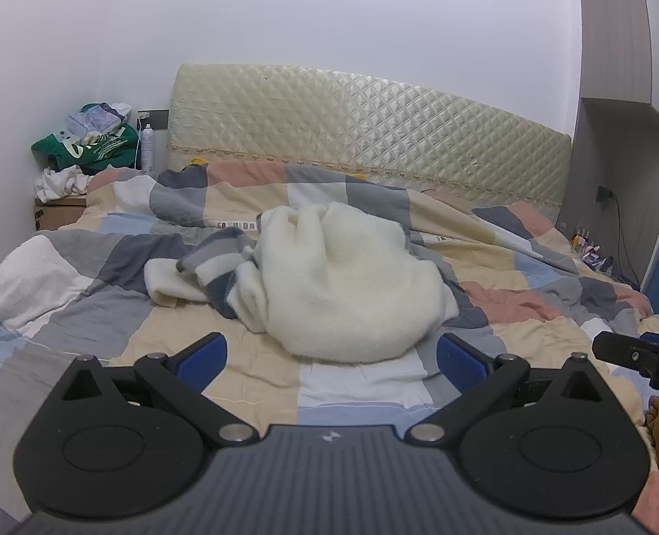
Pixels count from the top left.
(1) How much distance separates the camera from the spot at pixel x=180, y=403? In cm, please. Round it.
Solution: Close to 7 cm.
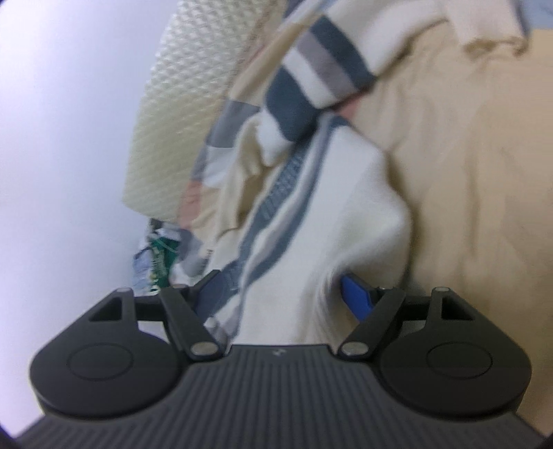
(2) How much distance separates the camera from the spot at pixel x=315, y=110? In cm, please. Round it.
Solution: Close to 34 cm.
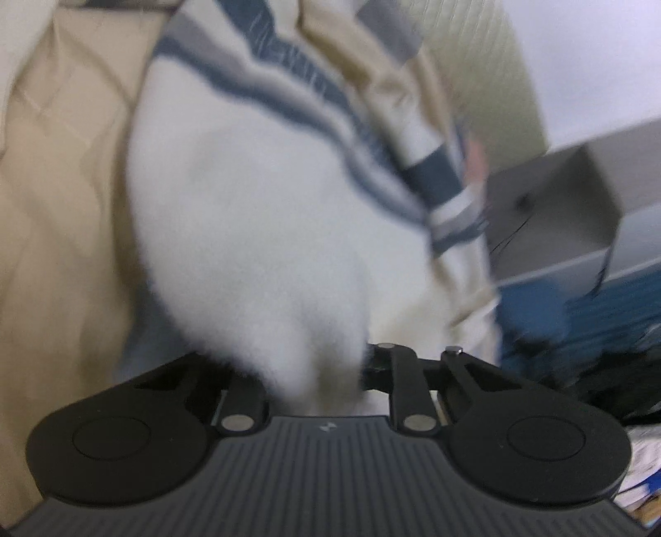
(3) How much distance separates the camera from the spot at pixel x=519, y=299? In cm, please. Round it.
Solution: Close to 154 cm.
